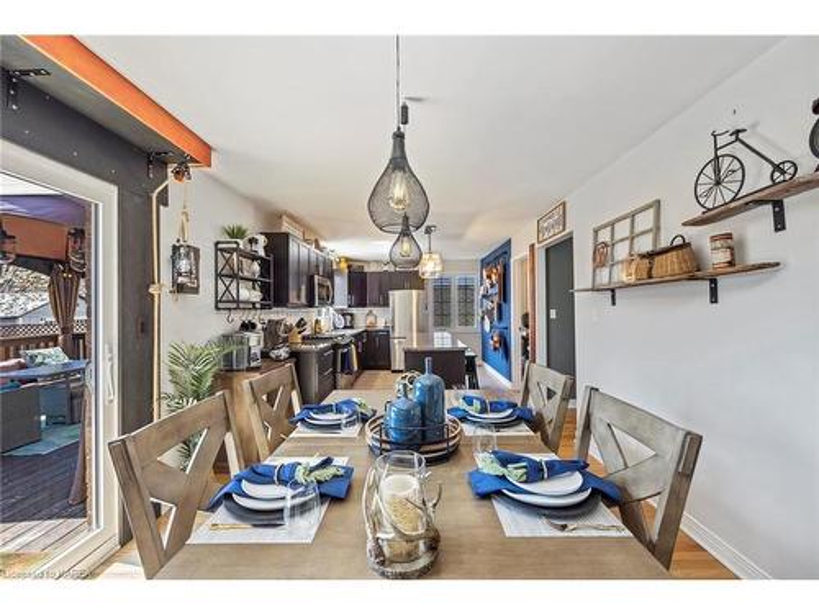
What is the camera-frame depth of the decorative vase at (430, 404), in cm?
133.0
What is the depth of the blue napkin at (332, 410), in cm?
175.9
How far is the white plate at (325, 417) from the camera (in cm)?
163.5
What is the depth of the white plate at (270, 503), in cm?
94.2
